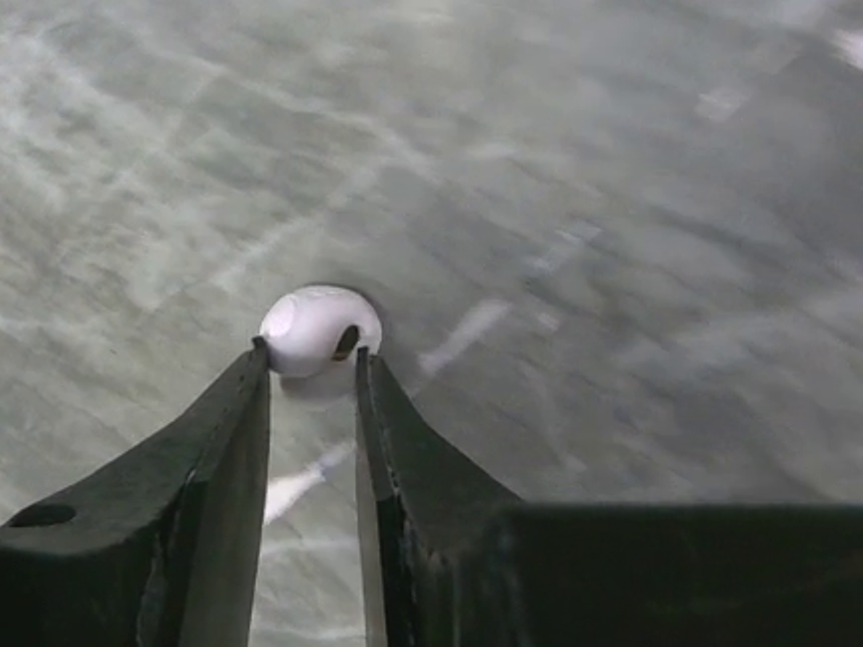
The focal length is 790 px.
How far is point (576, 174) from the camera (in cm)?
12.5
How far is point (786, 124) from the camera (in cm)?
11.1
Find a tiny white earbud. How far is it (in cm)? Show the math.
Pixel: (314, 328)
Opposite edges: (268, 346), (372, 306)
Span in the image = sqrt((372 - 268)**2 + (346 - 306)**2) = 111 px
Physical span ~ 2.2 cm
Depth = focal length * physical span / span in the image = 790 * 2.2 / 111 = 15.7 cm
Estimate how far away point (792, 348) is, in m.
0.125
